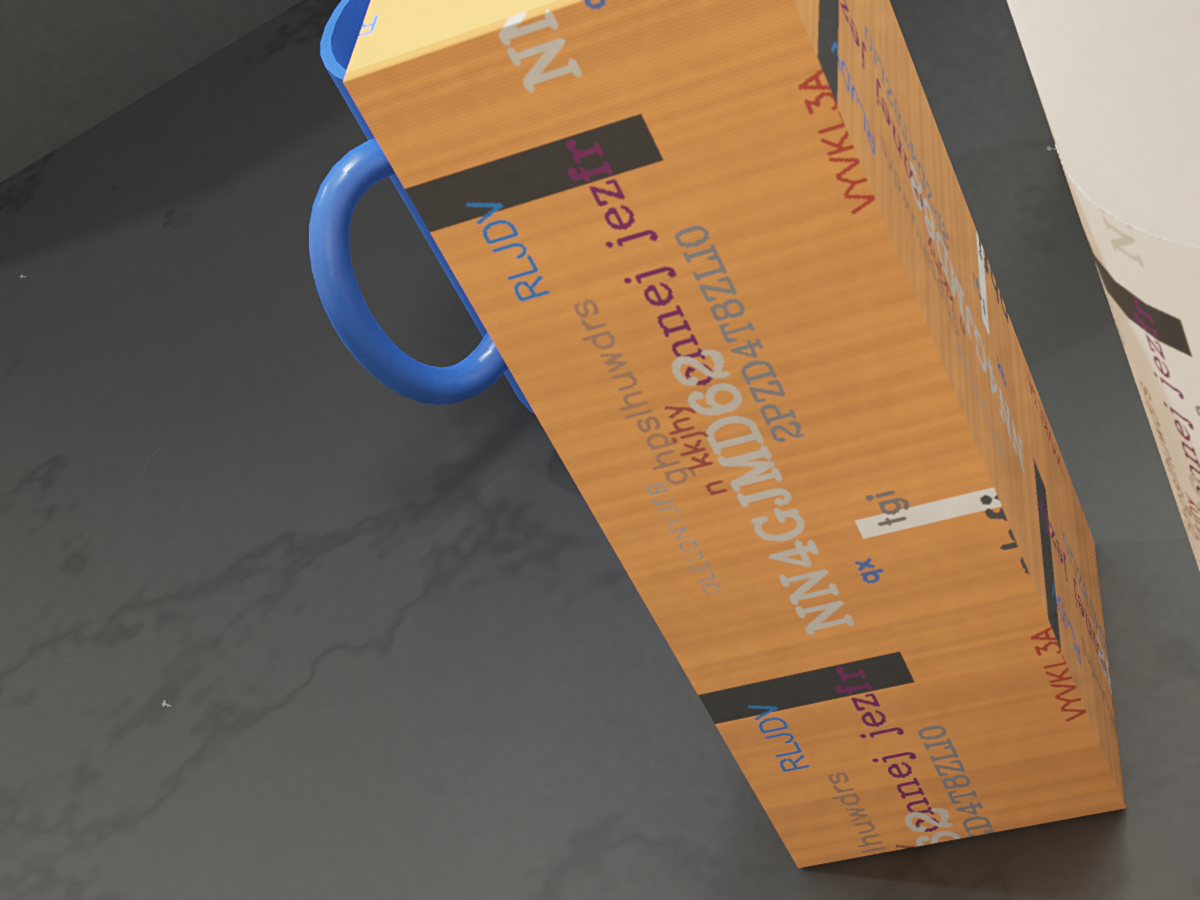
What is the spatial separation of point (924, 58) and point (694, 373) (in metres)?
0.320

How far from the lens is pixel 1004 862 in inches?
15.84

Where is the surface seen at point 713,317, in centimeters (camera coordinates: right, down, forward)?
(1.8, -2.1, 32.9)

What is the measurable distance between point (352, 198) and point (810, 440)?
199 millimetres

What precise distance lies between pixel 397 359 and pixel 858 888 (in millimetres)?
191

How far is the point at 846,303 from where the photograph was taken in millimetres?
324

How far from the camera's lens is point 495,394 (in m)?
0.591

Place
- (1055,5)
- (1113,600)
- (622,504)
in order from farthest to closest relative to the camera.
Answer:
(1113,600), (622,504), (1055,5)

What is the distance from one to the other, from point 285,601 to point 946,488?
257 millimetres

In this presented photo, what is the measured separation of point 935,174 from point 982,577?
0.237 ft

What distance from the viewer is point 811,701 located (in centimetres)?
38.7

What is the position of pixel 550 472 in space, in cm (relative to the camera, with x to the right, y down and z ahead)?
(-1.3, 0.6, 55.3)

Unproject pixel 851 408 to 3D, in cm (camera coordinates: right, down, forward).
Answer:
(4.1, -0.7, 33.9)

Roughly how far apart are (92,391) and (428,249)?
0.124 metres

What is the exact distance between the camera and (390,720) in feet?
1.662

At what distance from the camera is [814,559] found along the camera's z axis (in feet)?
1.189

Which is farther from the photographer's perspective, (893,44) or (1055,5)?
(893,44)

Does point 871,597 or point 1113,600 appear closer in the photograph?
point 871,597

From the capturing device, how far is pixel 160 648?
56.7 centimetres

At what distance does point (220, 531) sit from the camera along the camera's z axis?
1.959 ft

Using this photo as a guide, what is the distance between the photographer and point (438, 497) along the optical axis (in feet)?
1.856

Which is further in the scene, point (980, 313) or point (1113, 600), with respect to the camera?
point (1113, 600)

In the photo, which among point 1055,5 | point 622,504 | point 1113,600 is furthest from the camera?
point 1113,600
